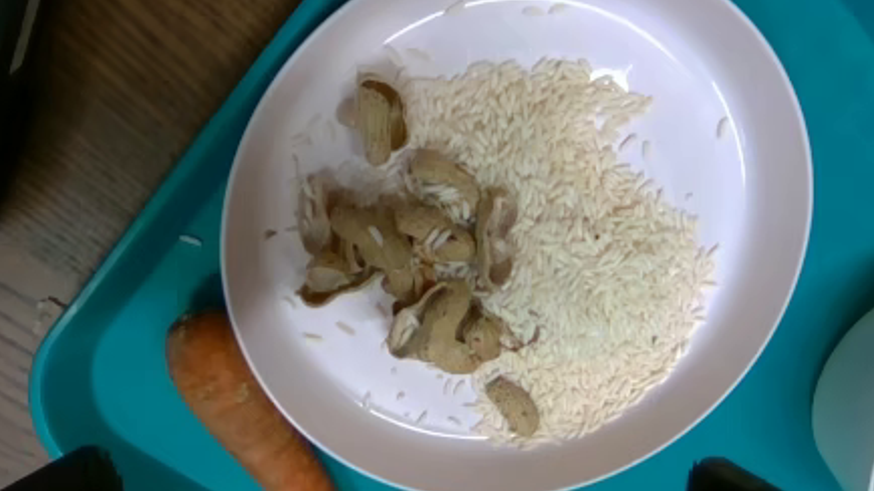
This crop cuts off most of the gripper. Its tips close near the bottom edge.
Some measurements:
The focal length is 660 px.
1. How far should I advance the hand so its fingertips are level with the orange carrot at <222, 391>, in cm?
around 9.1 cm
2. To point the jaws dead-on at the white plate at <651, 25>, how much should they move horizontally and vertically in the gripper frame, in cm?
7.4 cm to the right, then 4.7 cm up
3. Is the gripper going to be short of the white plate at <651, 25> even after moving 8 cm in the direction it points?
yes
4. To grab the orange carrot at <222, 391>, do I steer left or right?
left
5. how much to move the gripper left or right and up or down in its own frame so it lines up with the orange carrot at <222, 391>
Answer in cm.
5.6 cm to the left, then 5.5 cm down
